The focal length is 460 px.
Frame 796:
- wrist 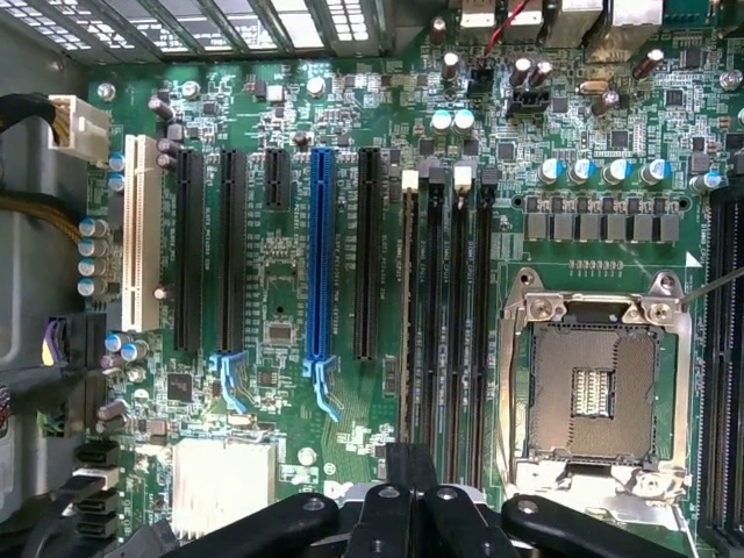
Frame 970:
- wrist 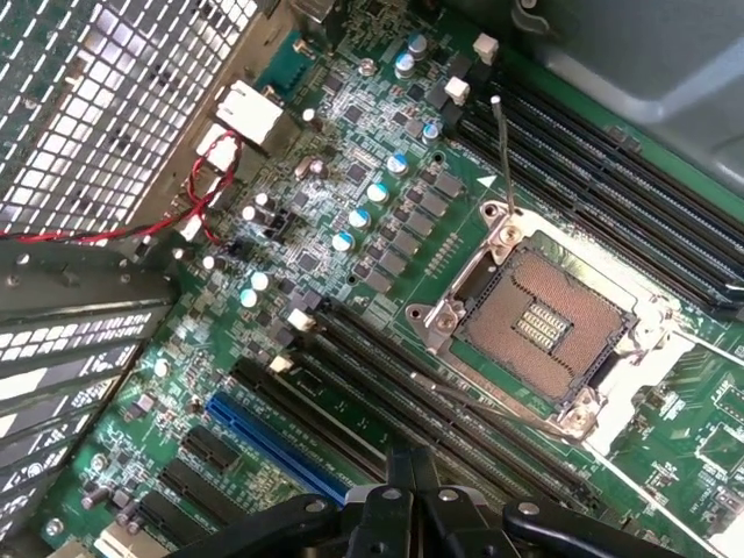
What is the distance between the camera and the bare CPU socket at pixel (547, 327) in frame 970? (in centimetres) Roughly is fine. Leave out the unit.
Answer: 20
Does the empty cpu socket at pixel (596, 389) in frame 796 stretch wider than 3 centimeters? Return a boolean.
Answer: true
